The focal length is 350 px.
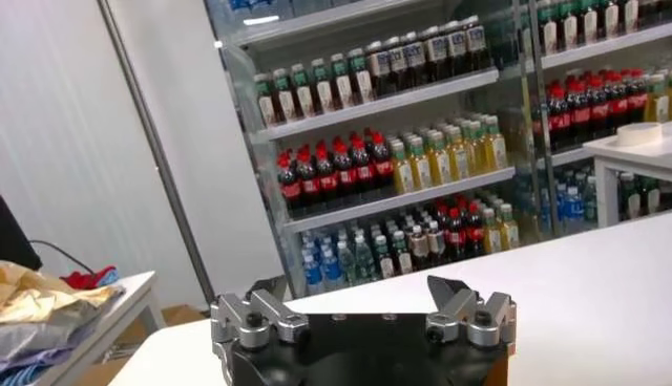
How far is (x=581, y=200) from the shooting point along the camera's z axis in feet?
4.340

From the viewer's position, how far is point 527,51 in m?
1.070

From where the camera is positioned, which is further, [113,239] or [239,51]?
[113,239]

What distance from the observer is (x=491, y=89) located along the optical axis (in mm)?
1295

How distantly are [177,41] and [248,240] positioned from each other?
1064 millimetres

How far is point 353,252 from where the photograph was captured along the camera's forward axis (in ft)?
4.424

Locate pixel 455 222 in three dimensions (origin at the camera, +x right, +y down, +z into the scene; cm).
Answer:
(44.4, 10.1, 131.7)

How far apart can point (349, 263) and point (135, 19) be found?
60.29 inches

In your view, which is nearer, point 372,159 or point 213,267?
point 372,159

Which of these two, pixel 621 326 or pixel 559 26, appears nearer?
pixel 621 326

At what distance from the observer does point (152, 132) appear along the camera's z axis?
1744mm

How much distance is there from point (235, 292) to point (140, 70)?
1266 mm

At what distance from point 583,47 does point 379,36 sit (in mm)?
741

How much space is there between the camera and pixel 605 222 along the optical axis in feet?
3.823

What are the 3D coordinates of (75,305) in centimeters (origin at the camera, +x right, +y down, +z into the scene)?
(-54.7, 22.6, 70.7)

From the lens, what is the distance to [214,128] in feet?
5.772

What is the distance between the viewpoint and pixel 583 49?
118.1cm

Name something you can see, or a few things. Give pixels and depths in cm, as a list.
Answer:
- bottle shelves (421, 157): 127.9 cm
